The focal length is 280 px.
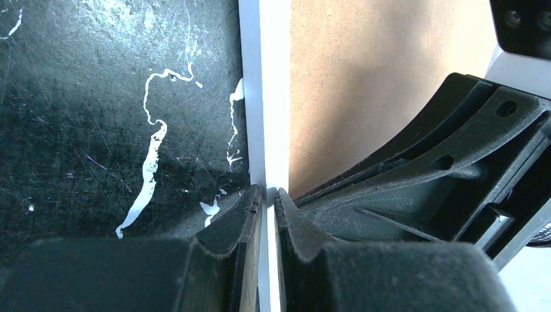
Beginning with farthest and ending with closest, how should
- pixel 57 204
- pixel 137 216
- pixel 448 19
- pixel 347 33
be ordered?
pixel 448 19 → pixel 347 33 → pixel 137 216 → pixel 57 204

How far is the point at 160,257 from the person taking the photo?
32 mm

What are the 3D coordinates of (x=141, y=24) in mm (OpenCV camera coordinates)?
(-44, -45, 94)

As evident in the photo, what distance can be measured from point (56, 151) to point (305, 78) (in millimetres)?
109

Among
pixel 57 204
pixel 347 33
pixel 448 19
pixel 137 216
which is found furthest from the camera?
pixel 448 19

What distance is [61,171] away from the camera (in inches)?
3.75

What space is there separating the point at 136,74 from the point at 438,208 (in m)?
0.153

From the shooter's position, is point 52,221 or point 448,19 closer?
point 52,221

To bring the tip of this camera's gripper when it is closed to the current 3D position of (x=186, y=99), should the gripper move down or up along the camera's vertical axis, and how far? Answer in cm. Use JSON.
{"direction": "up", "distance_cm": 4.2}

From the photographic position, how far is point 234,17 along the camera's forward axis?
11.4 centimetres

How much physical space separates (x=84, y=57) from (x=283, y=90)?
7.5 cm

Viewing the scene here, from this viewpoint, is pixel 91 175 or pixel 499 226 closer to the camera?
pixel 91 175

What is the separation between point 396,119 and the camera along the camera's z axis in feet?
0.705

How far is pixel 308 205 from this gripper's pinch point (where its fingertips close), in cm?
2.4

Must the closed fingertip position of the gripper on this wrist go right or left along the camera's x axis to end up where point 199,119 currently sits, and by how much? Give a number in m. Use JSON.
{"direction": "left", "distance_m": 0.028}

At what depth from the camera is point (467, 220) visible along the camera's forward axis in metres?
0.131

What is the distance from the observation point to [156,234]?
13.0 centimetres

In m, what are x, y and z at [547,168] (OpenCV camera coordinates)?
(0.123, 0.004, 0.123)

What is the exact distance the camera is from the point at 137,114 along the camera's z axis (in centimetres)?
10.4

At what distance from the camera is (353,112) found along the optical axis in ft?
0.584

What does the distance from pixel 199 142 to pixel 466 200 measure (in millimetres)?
129

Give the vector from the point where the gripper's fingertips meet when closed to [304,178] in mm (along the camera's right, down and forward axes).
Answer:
(23, -6, 22)

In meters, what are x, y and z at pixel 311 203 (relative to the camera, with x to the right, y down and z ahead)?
(0.022, 0.024, 0.152)

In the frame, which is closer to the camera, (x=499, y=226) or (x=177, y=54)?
(x=177, y=54)

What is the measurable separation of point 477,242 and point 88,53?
17.5 cm

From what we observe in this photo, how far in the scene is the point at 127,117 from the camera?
0.102 metres

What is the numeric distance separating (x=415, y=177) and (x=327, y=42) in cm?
7.9
